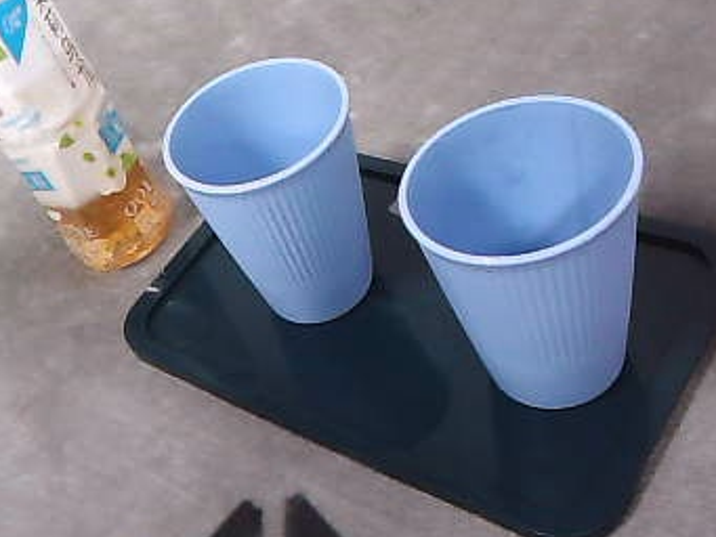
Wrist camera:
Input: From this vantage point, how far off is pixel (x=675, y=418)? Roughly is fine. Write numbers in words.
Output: Fifteen inches
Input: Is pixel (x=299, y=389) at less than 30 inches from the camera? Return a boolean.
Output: True
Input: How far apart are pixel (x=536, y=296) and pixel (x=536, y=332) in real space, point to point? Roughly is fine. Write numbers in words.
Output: One inch
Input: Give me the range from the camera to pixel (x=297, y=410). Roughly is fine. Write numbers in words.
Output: Seventeen inches
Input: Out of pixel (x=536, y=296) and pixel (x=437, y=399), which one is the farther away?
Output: Pixel (x=437, y=399)
